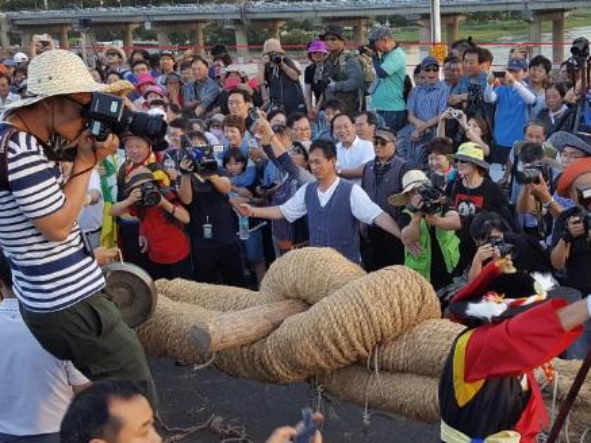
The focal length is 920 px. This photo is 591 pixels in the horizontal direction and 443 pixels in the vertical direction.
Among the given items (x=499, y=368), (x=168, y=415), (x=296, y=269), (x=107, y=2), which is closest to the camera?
(x=499, y=368)

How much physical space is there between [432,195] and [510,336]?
295cm

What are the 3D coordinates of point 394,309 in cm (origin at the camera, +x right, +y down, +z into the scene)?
(46, 41, 422)

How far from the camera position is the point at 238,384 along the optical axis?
6478 mm

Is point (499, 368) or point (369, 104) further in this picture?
point (369, 104)

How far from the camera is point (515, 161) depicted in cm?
702

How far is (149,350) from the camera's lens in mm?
5279

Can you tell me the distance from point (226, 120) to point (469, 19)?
22859 mm

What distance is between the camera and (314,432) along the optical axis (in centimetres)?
242

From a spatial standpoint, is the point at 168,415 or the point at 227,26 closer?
the point at 168,415

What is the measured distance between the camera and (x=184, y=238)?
7.16m

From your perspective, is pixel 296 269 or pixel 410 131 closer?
pixel 296 269

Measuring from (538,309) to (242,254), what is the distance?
5.03 meters

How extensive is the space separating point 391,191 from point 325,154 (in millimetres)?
698

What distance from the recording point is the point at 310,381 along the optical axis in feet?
15.3

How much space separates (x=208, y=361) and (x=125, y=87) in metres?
1.47

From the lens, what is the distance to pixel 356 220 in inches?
255

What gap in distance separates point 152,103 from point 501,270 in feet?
25.1

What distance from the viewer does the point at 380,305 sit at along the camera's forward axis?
420 cm

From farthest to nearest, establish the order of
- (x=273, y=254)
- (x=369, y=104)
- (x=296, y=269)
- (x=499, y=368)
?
(x=369, y=104) > (x=273, y=254) > (x=296, y=269) > (x=499, y=368)

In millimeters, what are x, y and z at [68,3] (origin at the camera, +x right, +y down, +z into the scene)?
(-13600, -13203, 58072)

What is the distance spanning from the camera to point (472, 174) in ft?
19.8

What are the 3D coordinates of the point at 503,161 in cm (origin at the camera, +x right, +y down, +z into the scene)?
(206, -60, 891)
